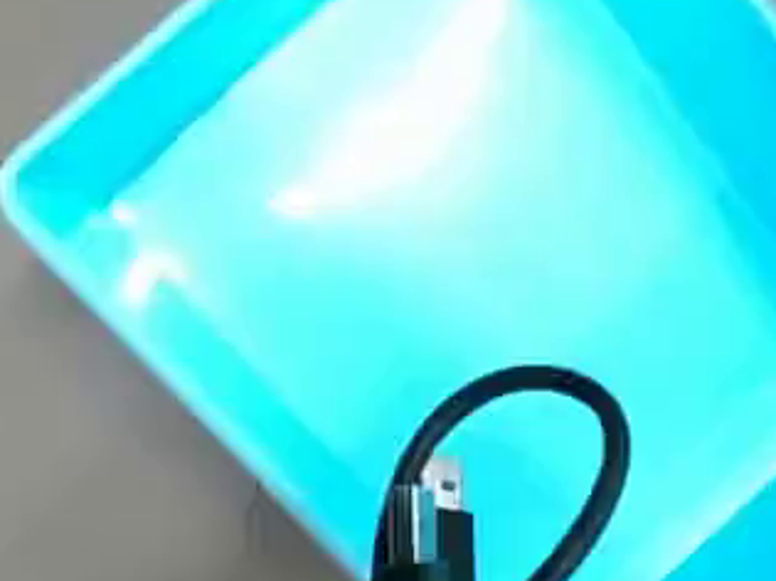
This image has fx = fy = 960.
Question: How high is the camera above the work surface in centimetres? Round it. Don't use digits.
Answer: forty-three centimetres

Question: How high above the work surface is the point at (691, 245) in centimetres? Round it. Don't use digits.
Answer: zero centimetres

